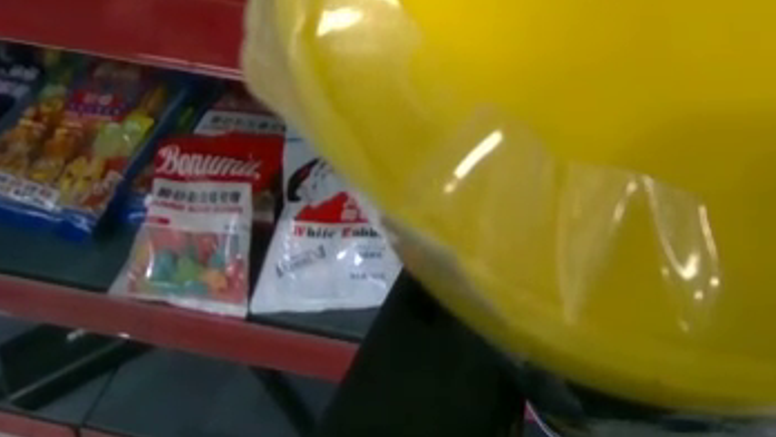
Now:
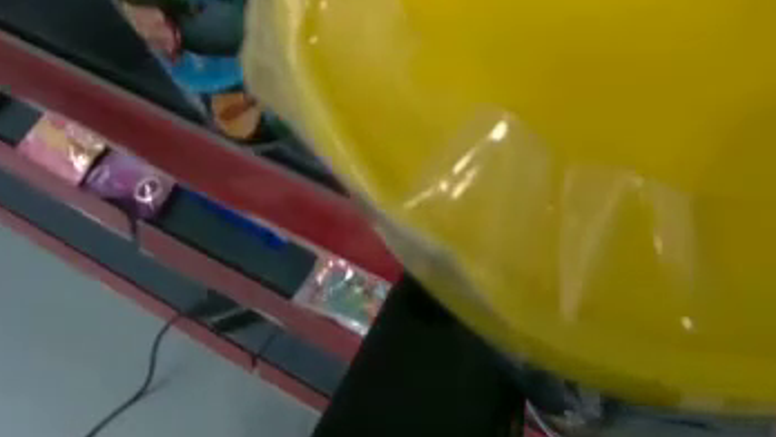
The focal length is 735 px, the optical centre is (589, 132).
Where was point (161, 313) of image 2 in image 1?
out of view
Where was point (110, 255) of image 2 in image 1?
out of view
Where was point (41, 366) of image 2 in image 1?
out of view
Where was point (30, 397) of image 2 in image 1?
out of view
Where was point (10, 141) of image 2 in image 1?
out of view
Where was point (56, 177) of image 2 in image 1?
out of view
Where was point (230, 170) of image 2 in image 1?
out of view
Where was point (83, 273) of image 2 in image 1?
out of view
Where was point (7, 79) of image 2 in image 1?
out of view
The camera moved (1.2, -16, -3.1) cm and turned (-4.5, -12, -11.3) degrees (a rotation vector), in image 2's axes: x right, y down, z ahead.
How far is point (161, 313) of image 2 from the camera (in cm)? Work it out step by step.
In image 1: out of view, so can't triangulate
Depth ≈ 118.9 cm
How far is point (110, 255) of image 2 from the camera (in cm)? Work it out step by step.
In image 1: out of view, so can't triangulate
Depth ≈ 121.0 cm
